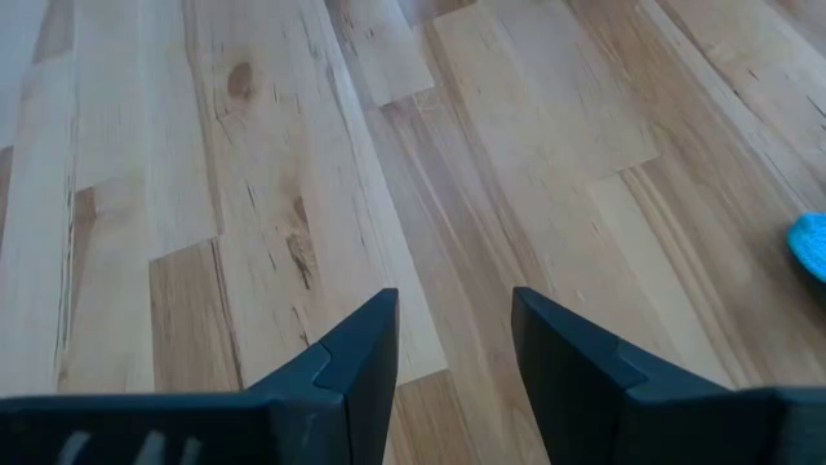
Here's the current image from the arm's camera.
Find the left/right offset of the blue towel located at (807, 233) relative to the tips of the gripper. Tell me briefly.
Answer:
For the blue towel located at (807, 233): 14.3 cm to the right.
I need the approach-axis distance from the fingertips to the blue towel located at (807, 233). Tell me briefly.
Answer:
5.9 cm more.
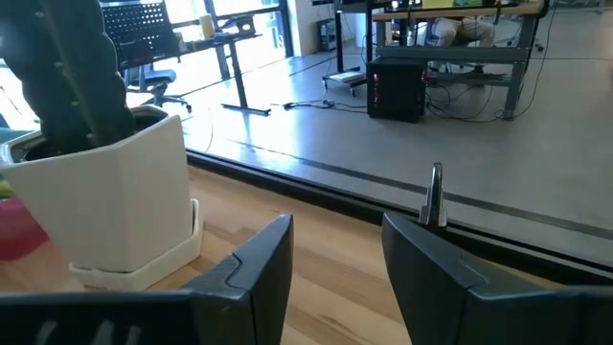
Find the left/right offset of the green cactus located at (56, 44) relative to the tips of the gripper. Tell me briefly.
Answer:
For the green cactus located at (56, 44): 19.0 cm to the left.
I need the approach-axis distance from the fingertips to the green cactus located at (56, 44). Tell me briefly.
Answer:
13.7 cm more.
